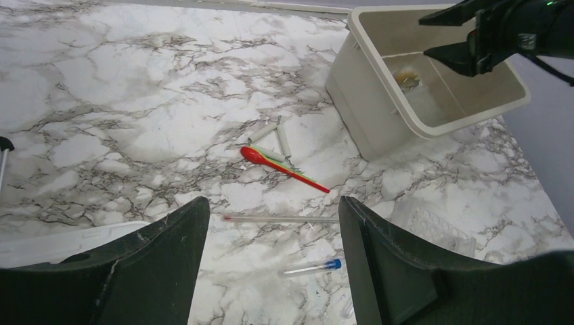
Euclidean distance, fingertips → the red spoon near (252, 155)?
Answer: 275 mm.
